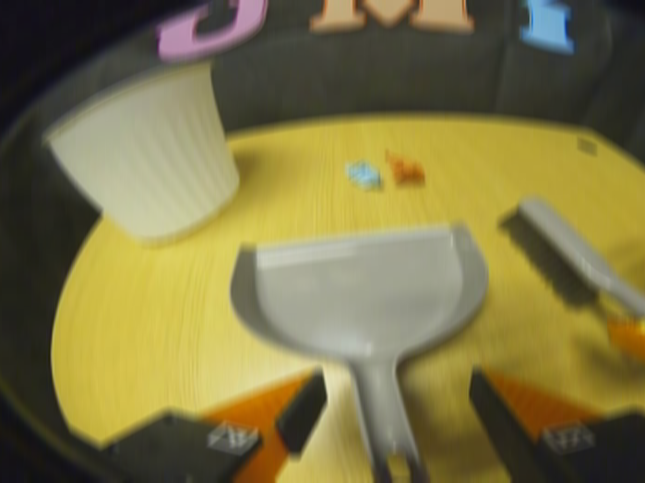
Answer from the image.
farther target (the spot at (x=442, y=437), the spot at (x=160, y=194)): the spot at (x=160, y=194)
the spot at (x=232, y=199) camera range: 31.8 centimetres
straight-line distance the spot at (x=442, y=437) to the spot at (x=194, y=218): 29.8 centimetres
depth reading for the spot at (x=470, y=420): 11.7 centimetres
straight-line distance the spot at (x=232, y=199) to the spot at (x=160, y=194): 9.0 centimetres
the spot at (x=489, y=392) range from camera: 9.0 centimetres
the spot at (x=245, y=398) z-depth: 10.5 centimetres
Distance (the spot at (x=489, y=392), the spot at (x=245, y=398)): 10.3 centimetres
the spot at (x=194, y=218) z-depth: 28.7 centimetres
